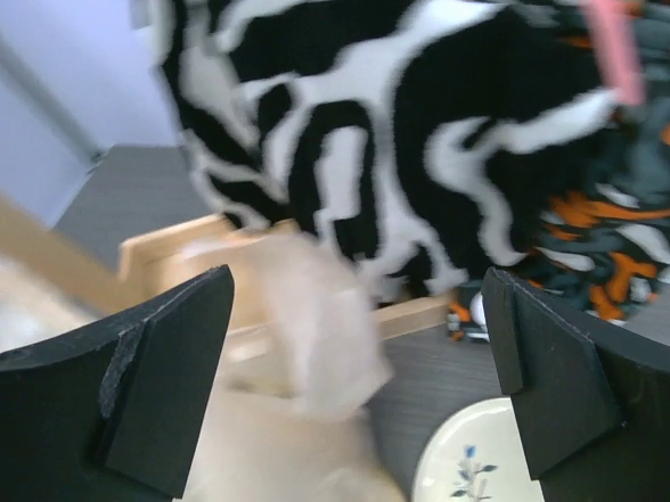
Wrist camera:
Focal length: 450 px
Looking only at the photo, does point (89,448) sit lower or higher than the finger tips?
lower
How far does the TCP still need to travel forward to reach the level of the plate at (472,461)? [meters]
0.025 m
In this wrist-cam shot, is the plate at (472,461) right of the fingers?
yep
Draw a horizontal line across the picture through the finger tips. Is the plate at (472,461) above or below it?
below
